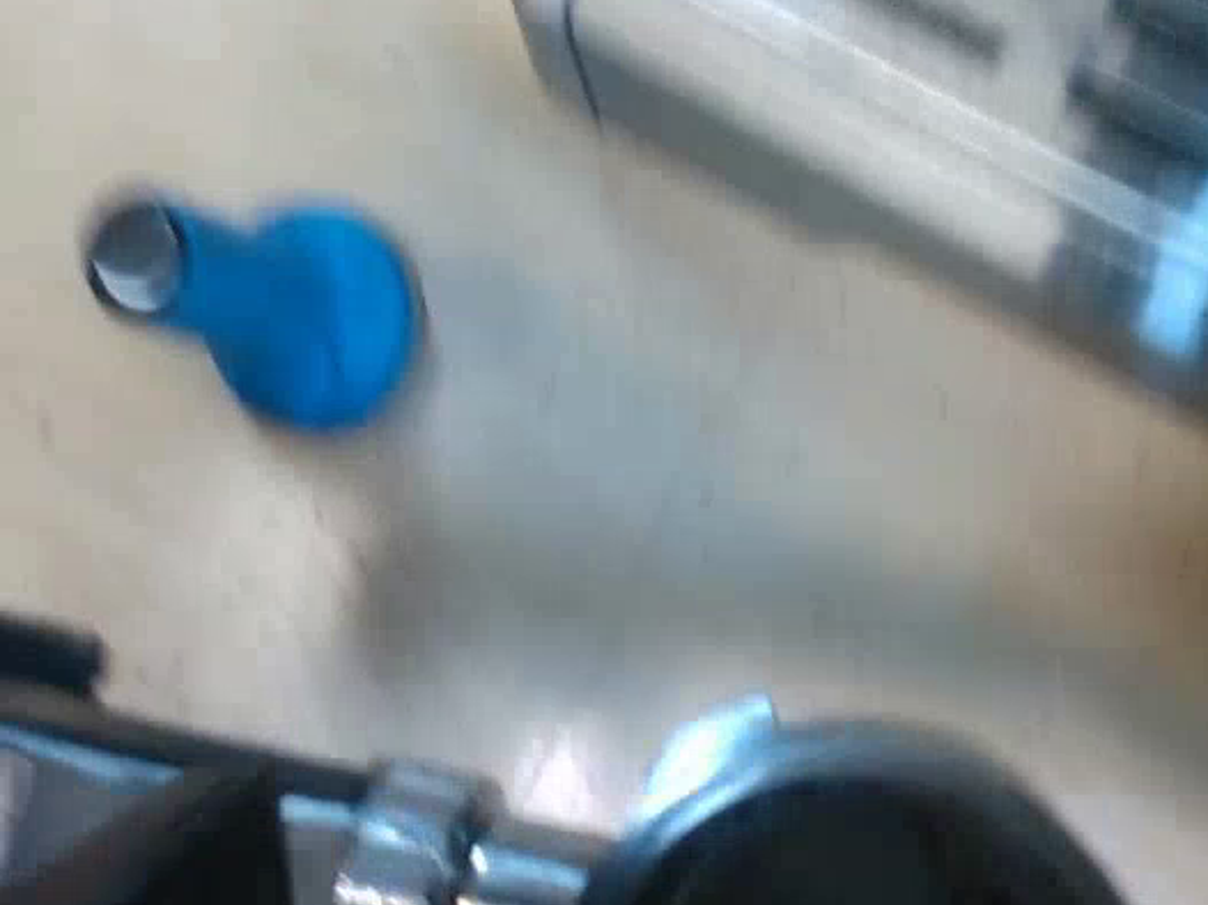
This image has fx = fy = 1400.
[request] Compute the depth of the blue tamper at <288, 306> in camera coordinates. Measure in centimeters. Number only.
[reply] 29.8
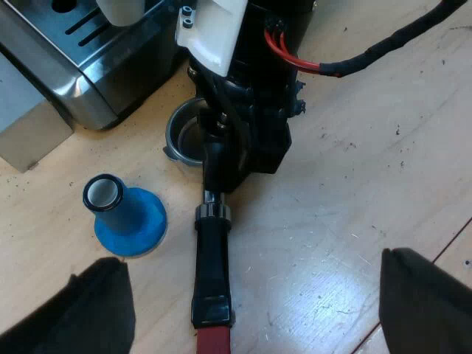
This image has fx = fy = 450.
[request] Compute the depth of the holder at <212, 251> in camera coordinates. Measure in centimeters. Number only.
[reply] 29.5
